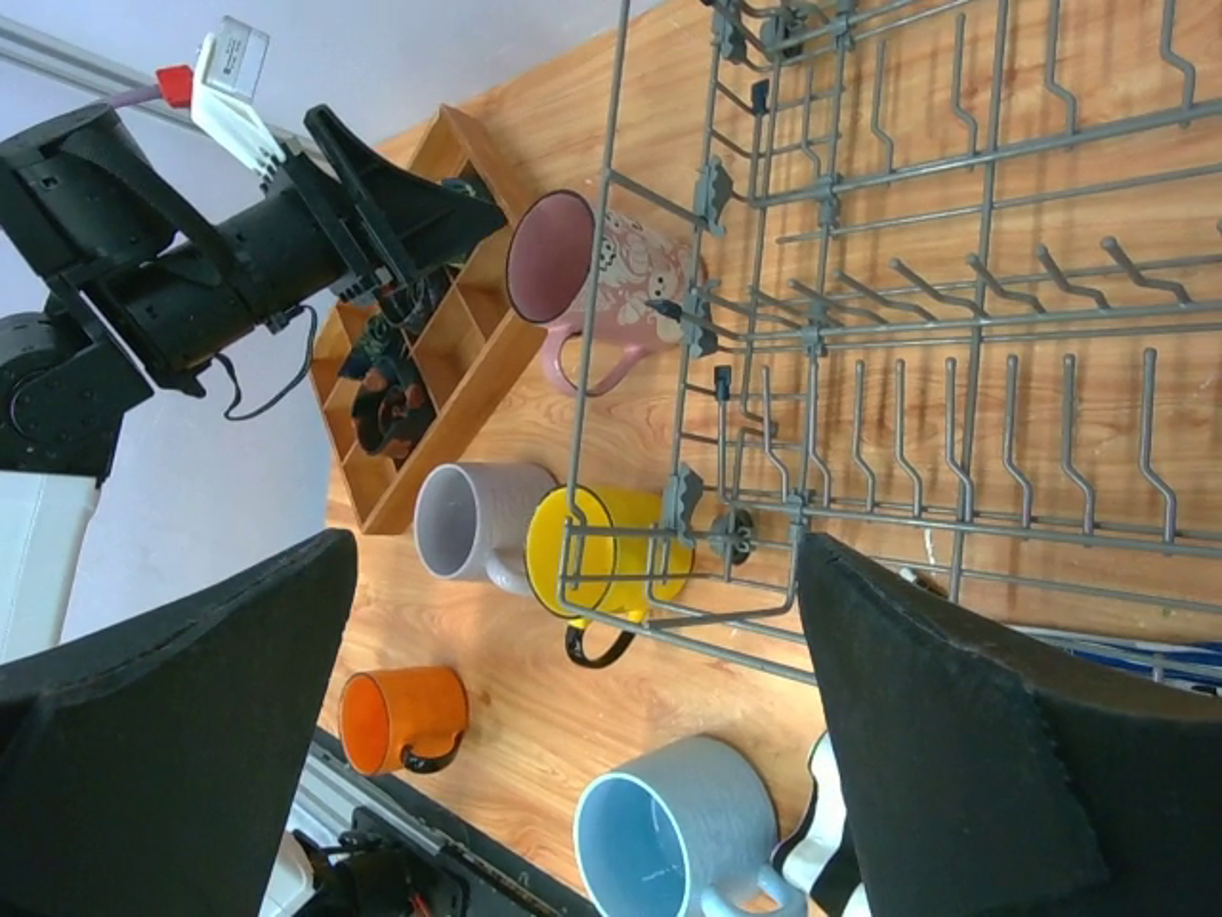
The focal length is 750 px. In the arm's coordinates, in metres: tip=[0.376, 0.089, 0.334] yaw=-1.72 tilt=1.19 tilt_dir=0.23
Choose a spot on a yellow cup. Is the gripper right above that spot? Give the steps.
Yellow cup: pixel (613, 507)
Where the gripper would land: (1016, 571)
Gap right in the image ≈ -0.211 m
Gap up in the image ≈ 0.043 m
Image right, in the arm's axes = (cos(yaw), sin(yaw)) = (cos(-1.72), sin(-1.72)) = (-0.149, -0.989)
Image up, in the arm's axes = (-sin(yaw), cos(yaw)) = (0.989, -0.149)
Move = gap right × image right + gap up × image up = -0.211 × (-0.149, -0.989) + 0.043 × (0.989, -0.149) = (0.074, 0.202) m
New position = tip + move = (0.376, 0.089) + (0.074, 0.202) = (0.450, 0.291) m
Length of the move = √(0.074² + 0.202²) = 0.215 m
Lined up (within 0.02 m)? 0.215 ≥ 0.02, so no
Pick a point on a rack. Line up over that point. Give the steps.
Rack: pixel (961, 371)
Where the gripper would land: (1016, 571)
Gap right in the image ≈ -0.016 m
Gap up in the image ≈ 0.109 m
Image right, in the arm's axes = (cos(yaw), sin(yaw)) = (cos(-1.72), sin(-1.72)) = (-0.149, -0.989)
Image up, in the arm's axes = (-sin(yaw), cos(yaw)) = (0.989, -0.149)
Move = gap right × image right + gap up × image up = -0.016 × (-0.149, -0.989) + 0.109 × (0.989, -0.149) = (0.110, 0.000) m
New position = tip + move = (0.376, 0.089) + (0.110, 0.000) = (0.486, 0.089) m
Length of the move = √(0.110² + 0.000²) = 0.110 m
Already lined up (within 0.02 m)? 0.110 ≥ 0.02, so no
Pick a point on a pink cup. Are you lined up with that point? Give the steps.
Pink cup: pixel (642, 262)
Where the gripper would land: (1016, 571)
Gap right in the image ≈ -0.182 m
Gap up in the image ≈ 0.199 m
Image right, in the arm's axes = (cos(yaw), sin(yaw)) = (cos(-1.72), sin(-1.72)) = (-0.149, -0.989)
Image up, in the arm's axes = (-sin(yaw), cos(yaw)) = (0.989, -0.149)
Move = gap right × image right + gap up × image up = -0.182 × (-0.149, -0.989) + 0.199 × (0.989, -0.149) = (0.224, 0.150) m
New position = tip + move = (0.376, 0.089) + (0.224, 0.150) = (0.600, 0.239) m
Length of the move = √(0.224² + 0.150²) = 0.270 m
Lined up (within 0.02 m)? 0.270 ≥ 0.02, so no
